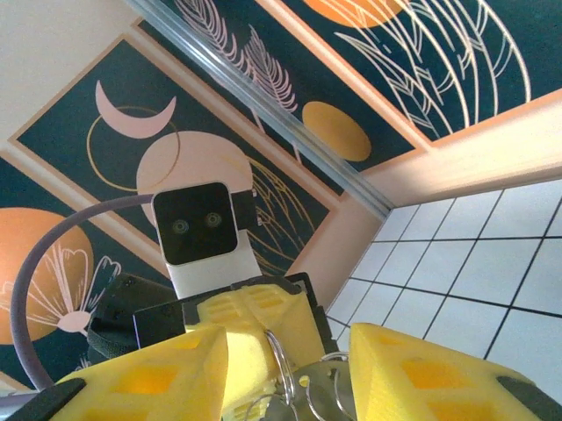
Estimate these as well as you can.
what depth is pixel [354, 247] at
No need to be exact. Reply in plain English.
About 857 millimetres from the camera.
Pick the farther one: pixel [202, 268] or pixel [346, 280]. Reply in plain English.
Pixel [346, 280] is further.
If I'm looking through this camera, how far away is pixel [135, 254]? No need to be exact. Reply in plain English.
Around 724 millimetres.
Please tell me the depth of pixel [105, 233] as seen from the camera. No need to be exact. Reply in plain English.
Roughly 712 millimetres.
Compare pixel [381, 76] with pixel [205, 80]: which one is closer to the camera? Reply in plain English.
I'd say pixel [381, 76].
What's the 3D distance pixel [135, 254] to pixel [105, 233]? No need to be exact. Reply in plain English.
Straight line: 74 millimetres.
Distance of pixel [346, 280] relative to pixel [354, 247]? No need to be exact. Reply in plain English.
About 89 millimetres apart.
